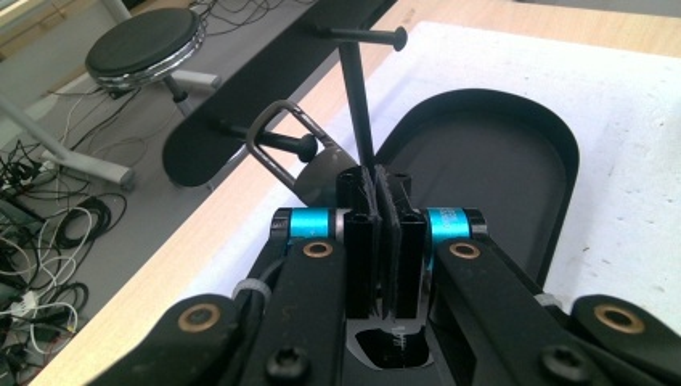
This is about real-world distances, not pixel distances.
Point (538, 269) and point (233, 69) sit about 1672mm from each other.
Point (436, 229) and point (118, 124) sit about 1853mm from each other.
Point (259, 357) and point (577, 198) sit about 313mm from each other.
